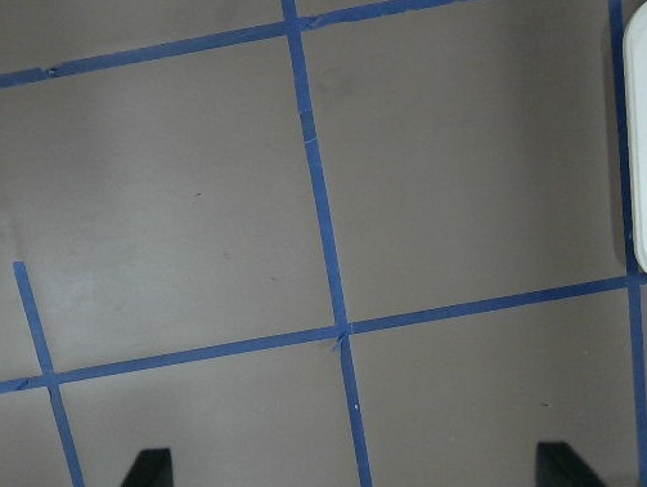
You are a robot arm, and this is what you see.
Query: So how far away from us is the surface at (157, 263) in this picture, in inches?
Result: 18.7 inches
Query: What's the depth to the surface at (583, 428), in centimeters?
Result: 51.8 centimeters
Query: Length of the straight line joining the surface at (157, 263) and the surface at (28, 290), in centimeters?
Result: 10.7 centimeters
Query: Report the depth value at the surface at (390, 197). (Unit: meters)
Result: 0.472 meters
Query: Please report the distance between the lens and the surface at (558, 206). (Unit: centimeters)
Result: 47.8 centimeters
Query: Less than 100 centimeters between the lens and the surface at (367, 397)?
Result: yes
